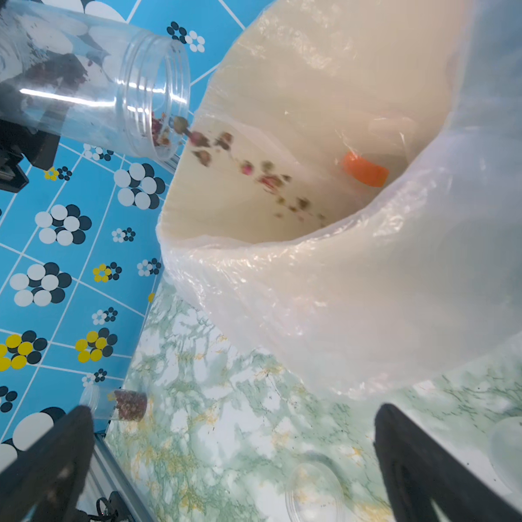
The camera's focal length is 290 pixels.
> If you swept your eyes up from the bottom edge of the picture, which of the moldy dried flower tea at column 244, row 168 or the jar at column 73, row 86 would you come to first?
the moldy dried flower tea
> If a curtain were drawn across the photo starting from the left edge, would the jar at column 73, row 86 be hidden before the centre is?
yes
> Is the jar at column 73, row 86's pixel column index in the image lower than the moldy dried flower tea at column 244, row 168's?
yes
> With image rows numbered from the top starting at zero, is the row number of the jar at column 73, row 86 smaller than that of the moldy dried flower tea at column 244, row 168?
yes
